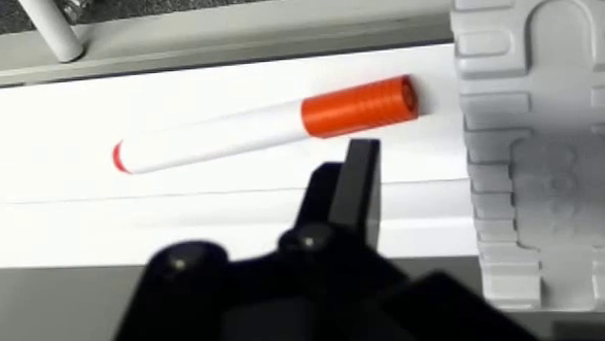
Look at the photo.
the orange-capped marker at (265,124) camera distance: 11.5 in
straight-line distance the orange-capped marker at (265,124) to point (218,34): 32.6 in
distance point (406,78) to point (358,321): 7.1 in
